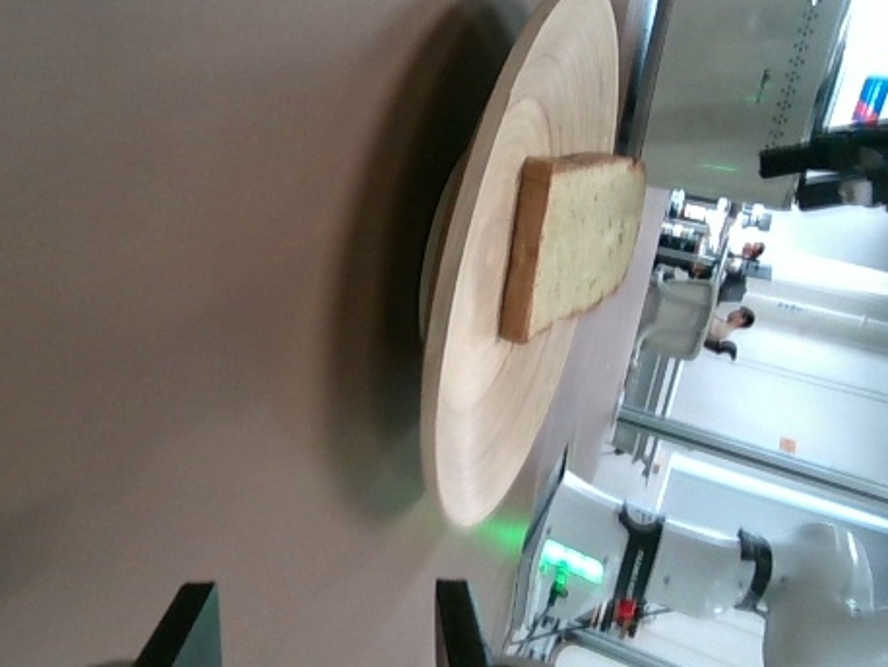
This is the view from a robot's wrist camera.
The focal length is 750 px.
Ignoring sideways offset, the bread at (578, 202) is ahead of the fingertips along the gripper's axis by 28.5 cm.
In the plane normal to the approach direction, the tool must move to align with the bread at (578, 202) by 12.8 cm to the right and 11.6 cm up.
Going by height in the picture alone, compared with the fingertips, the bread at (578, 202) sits higher.
